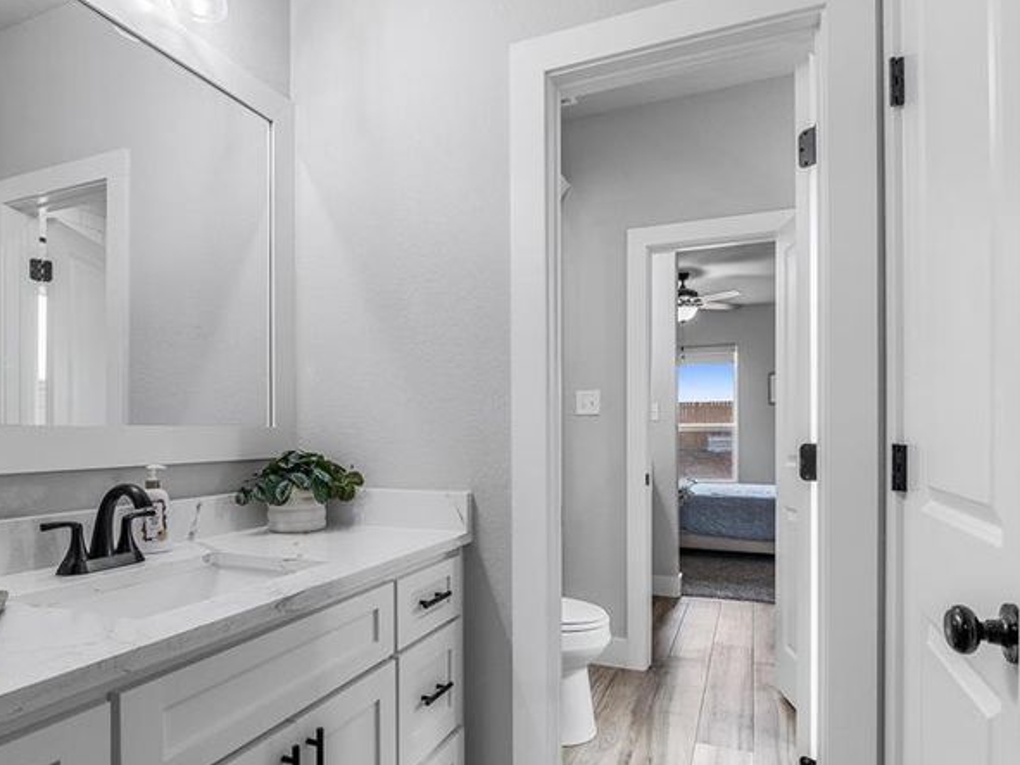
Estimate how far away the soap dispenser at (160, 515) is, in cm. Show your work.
Opposite edges: (157, 463), (154, 553)
Real size ≈ 19.2 cm
Size in the image = √((157 - 154)² + (553 - 463)²) = 90 px
Focal length ≈ 700 px
Distance = focal length · real size / size in the image = 700 · 19.2 / 90 = 149.3 cm
